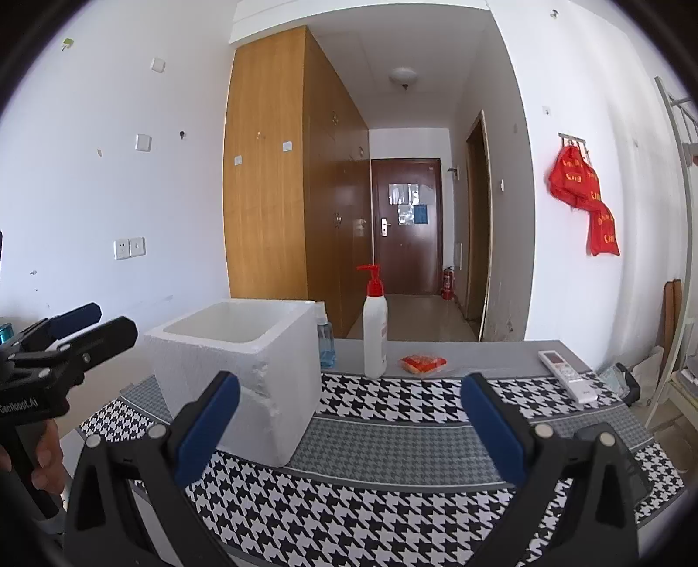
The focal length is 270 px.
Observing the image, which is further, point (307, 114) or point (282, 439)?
point (307, 114)

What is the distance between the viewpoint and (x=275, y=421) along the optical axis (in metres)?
0.245

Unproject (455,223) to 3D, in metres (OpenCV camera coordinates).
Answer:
(1.465, -1.014, 3.406)

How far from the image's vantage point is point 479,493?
20.3 cm

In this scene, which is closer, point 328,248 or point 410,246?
point 328,248

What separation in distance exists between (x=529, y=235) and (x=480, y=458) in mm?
1333

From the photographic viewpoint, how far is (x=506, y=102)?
1112 mm

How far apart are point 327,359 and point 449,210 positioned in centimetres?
362.8

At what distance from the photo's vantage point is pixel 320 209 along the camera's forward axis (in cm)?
172.1

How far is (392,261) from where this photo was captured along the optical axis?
3.893 meters

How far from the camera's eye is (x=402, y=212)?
145.35 inches

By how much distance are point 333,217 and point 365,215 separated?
144.1 cm

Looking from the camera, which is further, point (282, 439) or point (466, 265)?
point (466, 265)

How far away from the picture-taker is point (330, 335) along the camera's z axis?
0.509m

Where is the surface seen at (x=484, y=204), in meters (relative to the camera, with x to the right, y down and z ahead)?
(1.382, -0.949, 2.382)

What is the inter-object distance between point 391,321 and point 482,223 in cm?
144.5

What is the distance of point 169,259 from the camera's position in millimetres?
1172

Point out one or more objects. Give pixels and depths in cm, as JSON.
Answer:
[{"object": "small blue bottle", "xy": [326, 341], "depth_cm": 50.5}, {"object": "white remote", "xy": [566, 375], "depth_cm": 35.0}]
